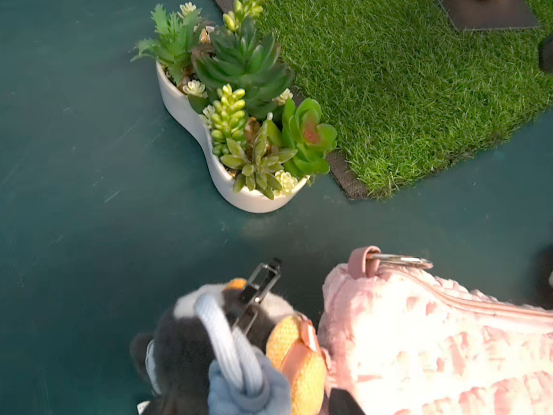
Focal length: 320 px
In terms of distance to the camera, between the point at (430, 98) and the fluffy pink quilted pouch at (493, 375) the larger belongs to the point at (430, 98).
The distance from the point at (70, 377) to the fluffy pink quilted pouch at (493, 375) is 243mm.
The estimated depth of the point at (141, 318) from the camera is 200mm.
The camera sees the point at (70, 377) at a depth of 178mm.
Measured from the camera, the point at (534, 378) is 188mm away.
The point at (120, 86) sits 257mm from the camera.
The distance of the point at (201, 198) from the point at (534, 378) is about 231mm.
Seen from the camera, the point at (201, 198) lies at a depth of 240mm.
